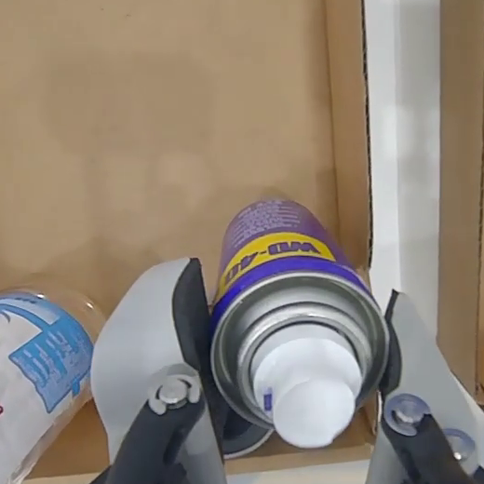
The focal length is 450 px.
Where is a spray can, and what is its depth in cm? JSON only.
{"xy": [301, 342], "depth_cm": 10.2}
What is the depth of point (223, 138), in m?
0.206
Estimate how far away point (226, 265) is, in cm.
14.1
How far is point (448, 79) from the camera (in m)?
0.188
